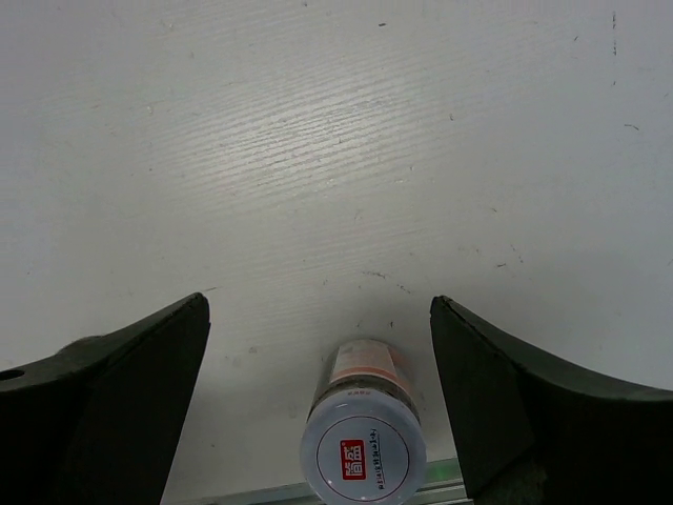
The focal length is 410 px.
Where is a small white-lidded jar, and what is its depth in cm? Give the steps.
Pixel: (363, 446)
Edge pixels: (307, 422), (419, 422)
Span in the image = 419 − 307 = 112 px
True span ≈ 5.3 cm
Distance from the camera = focal length × true span ÷ span in the image = 410 × 5.3 ÷ 112 = 19.4 cm
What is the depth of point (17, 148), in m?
0.289
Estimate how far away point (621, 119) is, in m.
0.254
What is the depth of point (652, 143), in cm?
25.4
